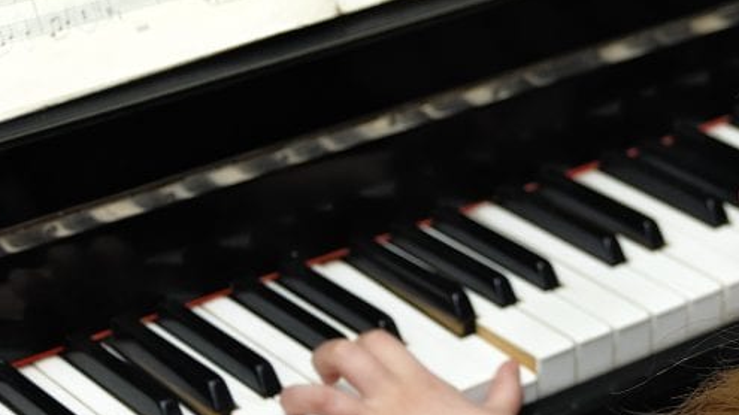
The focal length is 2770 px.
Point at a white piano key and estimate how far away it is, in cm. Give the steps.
Position in the image: (597, 275)
Opposite edges: (478, 206), (690, 326)
Size in the image = sqrt((690 - 478)^2 + (326 - 206)^2) = 244 px
Actual size ≈ 13.3 cm
Depth = focal length * actual size / size in the image = 2770 * 13.3 / 244 = 151.0 cm
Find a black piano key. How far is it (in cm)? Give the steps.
Position in the image: (496, 248)
Opposite edges: (435, 214), (559, 284)
Size in the image = sqrt((559 - 435)^2 + (284 - 214)^2) = 142 px
Actual size ≈ 7.9 cm
Depth = focal length * actual size / size in the image = 2770 * 7.9 / 142 = 154.1 cm
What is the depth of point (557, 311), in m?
1.484
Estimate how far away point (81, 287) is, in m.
1.487
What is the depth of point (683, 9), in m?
1.689
